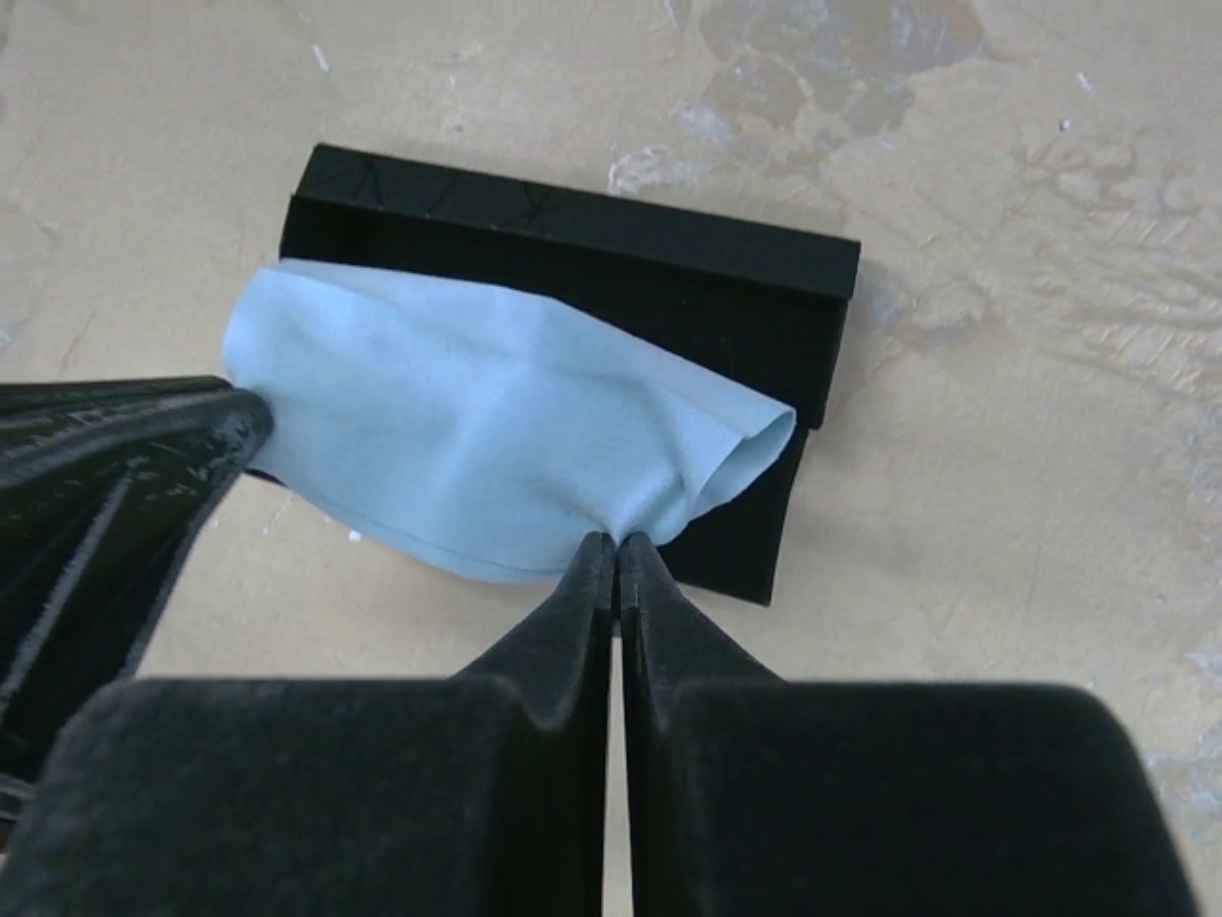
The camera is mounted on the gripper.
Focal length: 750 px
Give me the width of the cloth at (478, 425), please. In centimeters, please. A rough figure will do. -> About 7 cm, judging by the image.
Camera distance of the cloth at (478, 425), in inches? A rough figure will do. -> Maybe 7 in.
